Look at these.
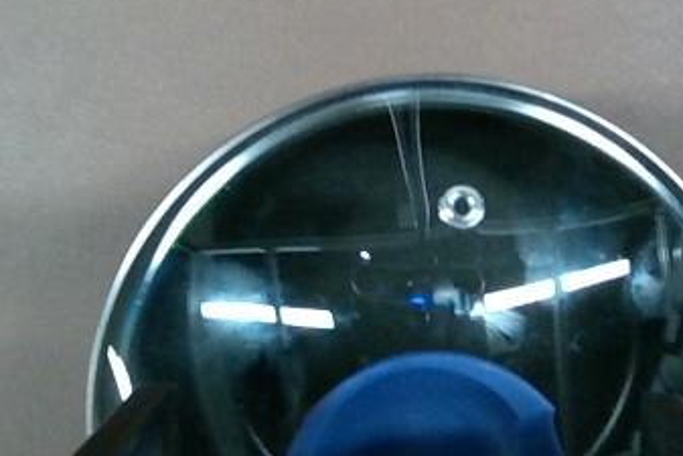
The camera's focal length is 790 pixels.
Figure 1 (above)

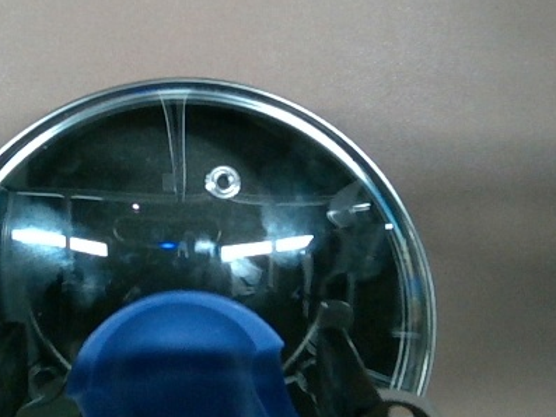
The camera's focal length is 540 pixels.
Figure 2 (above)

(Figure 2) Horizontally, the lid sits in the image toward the left.
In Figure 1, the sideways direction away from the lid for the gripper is left.
